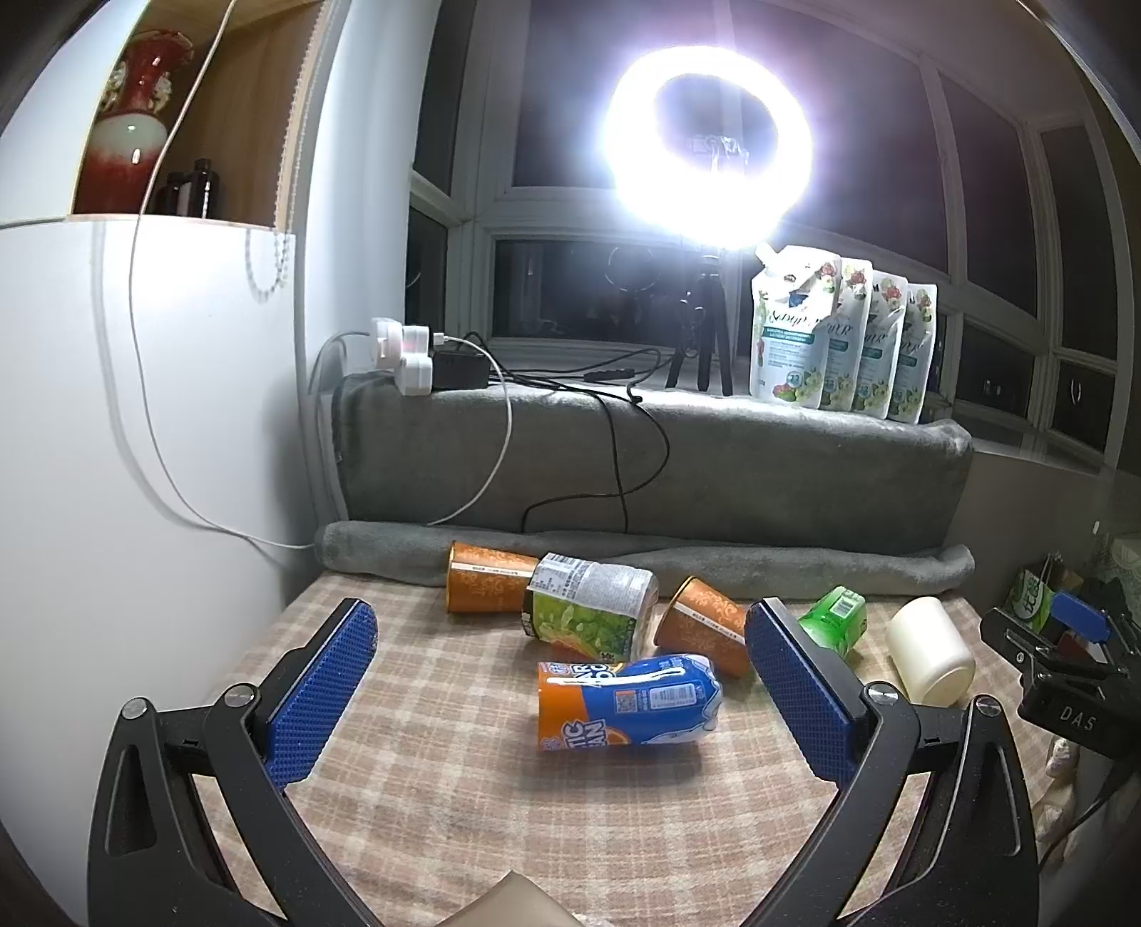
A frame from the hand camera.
Operator: how far is the green packet near (592, 610) from the beige plaid cloth near (429, 793) in real life
(in cm)
Robot: 18.4 centimetres
Operator: the green packet near (592, 610), width
(in cm)
Robot: 10.1 centimetres
Operator: For this image, determine the depth of the grey blanket near (382, 548). (in cm)
Robot: 44.0 centimetres
Operator: Of the beige plaid cloth and the green packet near (592, 610), which has the smaller depth?
Robot: the beige plaid cloth
